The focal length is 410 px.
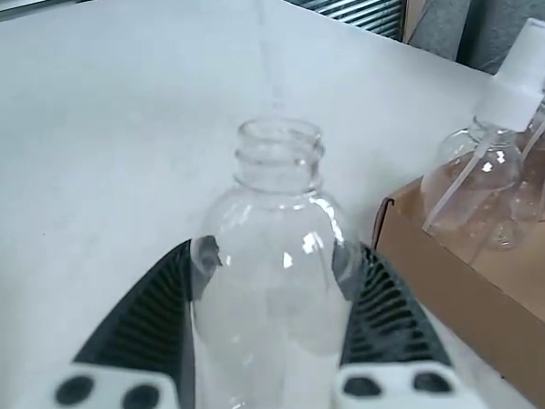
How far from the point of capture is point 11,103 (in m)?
0.449

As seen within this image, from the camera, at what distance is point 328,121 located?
0.424m

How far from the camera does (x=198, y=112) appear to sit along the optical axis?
0.439m

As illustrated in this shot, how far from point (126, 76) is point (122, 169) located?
0.195 meters

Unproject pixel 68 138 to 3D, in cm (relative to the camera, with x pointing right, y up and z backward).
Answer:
(-19.6, 6.3, -39.9)

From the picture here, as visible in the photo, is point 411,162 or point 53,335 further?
point 411,162

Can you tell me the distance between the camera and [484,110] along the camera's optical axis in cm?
18.0

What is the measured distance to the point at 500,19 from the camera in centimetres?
41.2

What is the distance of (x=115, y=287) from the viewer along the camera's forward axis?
10.31 inches

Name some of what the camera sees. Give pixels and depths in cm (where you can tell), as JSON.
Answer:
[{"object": "box", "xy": [455, 274], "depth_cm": 20.9}, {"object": "bottle", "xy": [277, 293]}, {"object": "thin white tube", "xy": [265, 46]}]

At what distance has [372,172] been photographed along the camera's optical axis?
35.8cm

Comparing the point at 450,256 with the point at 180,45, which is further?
the point at 180,45

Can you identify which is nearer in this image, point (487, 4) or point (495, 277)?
point (495, 277)

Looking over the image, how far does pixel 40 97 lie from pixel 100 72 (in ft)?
0.261

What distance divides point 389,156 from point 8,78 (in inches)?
17.70

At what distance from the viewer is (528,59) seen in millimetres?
162

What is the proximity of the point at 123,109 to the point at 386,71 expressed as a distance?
0.316 m

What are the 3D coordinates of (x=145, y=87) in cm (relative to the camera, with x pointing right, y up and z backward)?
(-14.8, 13.7, -48.2)
